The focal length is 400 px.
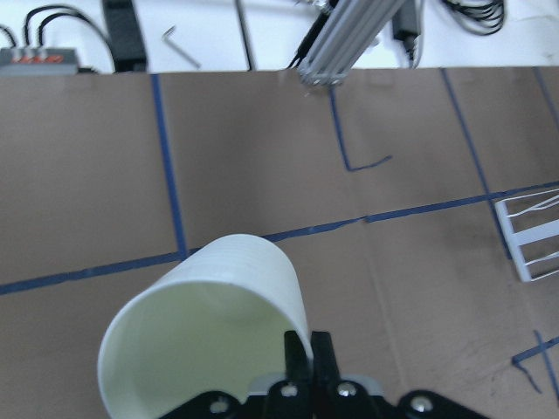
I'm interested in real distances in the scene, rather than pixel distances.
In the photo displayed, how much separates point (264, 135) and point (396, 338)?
0.319 m

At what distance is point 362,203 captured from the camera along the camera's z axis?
1.868 ft

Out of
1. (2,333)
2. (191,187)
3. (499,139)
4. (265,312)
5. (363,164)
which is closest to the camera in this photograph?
(265,312)

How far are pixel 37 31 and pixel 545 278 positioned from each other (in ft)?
2.730

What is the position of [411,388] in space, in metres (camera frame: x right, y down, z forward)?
(0.165, 0.224, 0.512)

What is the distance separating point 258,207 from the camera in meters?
0.516

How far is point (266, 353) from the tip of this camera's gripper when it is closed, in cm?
4.9

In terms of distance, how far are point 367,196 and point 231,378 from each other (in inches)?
16.57

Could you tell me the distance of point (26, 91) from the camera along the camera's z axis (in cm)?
46.5

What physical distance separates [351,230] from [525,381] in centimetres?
33.2

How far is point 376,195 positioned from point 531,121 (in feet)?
1.284

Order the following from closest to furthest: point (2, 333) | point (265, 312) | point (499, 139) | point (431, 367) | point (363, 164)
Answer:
1. point (265, 312)
2. point (2, 333)
3. point (431, 367)
4. point (363, 164)
5. point (499, 139)

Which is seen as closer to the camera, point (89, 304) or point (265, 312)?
point (265, 312)

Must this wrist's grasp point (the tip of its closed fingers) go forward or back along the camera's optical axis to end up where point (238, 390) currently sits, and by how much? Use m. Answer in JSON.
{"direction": "forward", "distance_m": 0.028}

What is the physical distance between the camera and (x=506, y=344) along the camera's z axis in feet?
1.906

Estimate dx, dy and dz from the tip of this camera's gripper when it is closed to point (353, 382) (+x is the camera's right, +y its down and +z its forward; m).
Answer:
(0.008, -0.008, -0.045)

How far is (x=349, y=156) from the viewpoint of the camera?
0.586 metres

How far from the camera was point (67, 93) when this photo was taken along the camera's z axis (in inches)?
18.86

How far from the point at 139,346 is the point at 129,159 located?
0.354 meters

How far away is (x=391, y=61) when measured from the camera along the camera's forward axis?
0.778 meters

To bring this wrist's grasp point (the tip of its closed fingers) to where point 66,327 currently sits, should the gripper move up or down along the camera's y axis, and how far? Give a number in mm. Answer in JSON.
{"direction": "down", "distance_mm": 60}

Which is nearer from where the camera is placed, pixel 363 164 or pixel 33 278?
pixel 33 278

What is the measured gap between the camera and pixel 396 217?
0.582m

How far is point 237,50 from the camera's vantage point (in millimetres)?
666

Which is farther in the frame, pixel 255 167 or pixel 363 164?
pixel 363 164

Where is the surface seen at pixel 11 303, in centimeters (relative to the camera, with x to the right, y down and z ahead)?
(-26.6, 9.1, 39.9)

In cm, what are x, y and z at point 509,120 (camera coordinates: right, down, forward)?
(40.9, -16.2, 72.6)
